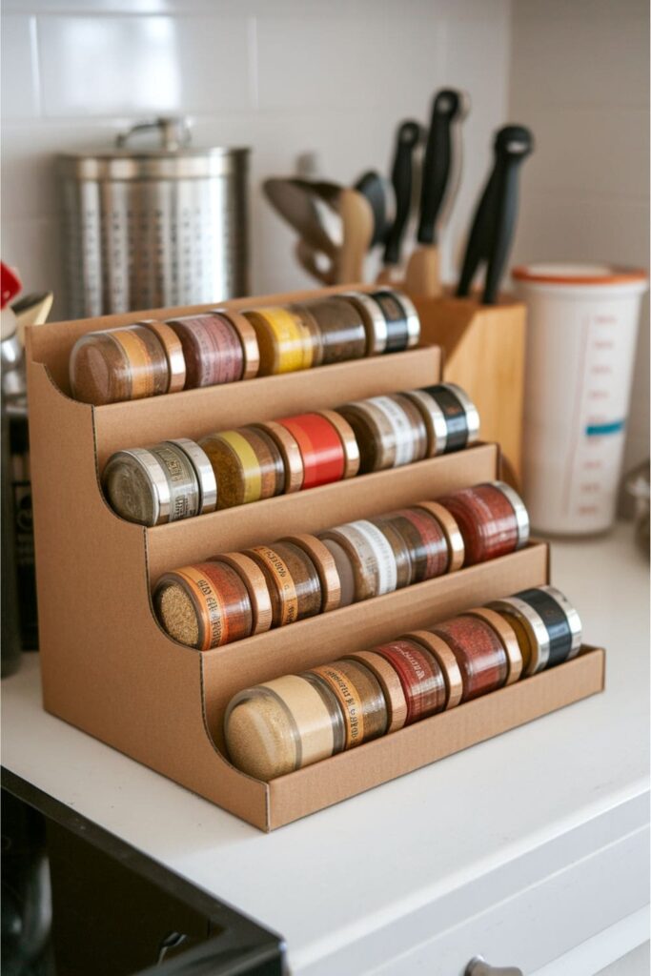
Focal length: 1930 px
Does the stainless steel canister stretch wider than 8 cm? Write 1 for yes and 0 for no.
1

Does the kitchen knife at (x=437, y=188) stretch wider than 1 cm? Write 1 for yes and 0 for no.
1

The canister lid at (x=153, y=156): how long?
16 cm

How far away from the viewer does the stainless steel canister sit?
159 cm

